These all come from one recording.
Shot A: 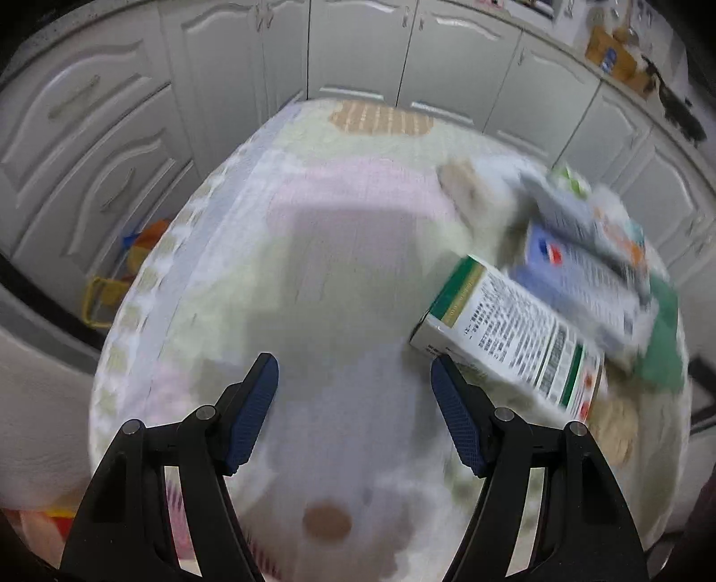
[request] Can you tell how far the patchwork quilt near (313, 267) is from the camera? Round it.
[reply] In this image, the depth of the patchwork quilt near (313, 267) is roughly 6 inches.
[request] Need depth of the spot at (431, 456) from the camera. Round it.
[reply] From the look of it, the spot at (431, 456) is 4 inches from the camera.
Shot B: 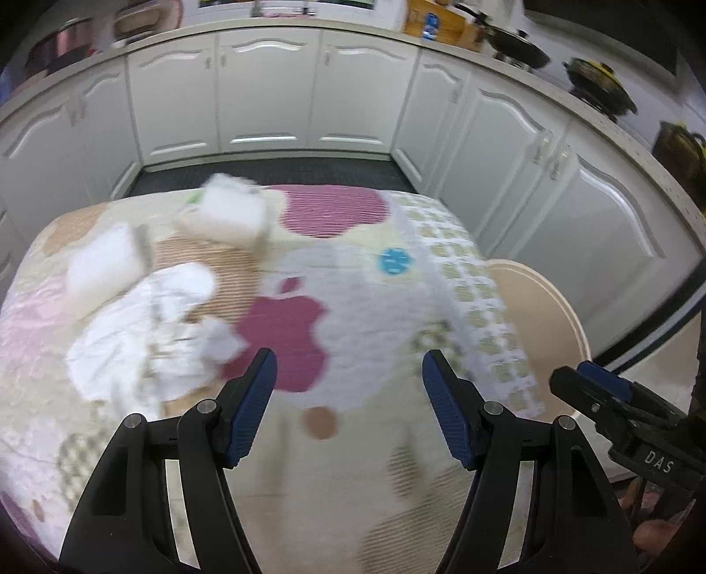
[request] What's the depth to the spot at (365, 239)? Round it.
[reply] The distance between the lens and the spot at (365, 239) is 10 inches.
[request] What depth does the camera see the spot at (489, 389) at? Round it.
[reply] The distance between the lens and the spot at (489, 389) is 7 inches.
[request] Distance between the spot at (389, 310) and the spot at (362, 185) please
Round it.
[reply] Measured point to point, the spot at (389, 310) and the spot at (362, 185) are 46 inches apart.
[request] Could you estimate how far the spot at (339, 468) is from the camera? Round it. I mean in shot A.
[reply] The depth of the spot at (339, 468) is 4 inches.
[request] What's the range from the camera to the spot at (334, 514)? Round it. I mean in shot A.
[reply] The depth of the spot at (334, 514) is 4 inches.
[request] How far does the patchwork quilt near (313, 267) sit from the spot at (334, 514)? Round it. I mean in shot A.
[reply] The segment joining the spot at (334, 514) and the patchwork quilt near (313, 267) has a length of 5 inches.
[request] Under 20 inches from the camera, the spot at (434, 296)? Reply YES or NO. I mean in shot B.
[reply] YES
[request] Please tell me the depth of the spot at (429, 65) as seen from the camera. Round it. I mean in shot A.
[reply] The range from the camera to the spot at (429, 65) is 36 inches.
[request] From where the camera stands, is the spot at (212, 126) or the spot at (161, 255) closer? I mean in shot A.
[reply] Of the spot at (161, 255) and the spot at (212, 126), the one nearer the lens is the spot at (161, 255).
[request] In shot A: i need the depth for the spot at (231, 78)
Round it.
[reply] From where the picture was taken, the spot at (231, 78) is about 21 inches away.
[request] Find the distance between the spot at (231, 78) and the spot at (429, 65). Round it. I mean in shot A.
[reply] Between the spot at (231, 78) and the spot at (429, 65), the distance is 35 inches.
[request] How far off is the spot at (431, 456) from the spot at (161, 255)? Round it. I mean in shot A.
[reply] Straight-line distance, the spot at (161, 255) to the spot at (431, 456): 8 inches.
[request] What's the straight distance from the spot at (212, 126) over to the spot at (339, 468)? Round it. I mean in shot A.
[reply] The segment joining the spot at (212, 126) and the spot at (339, 468) has a length of 31 inches.
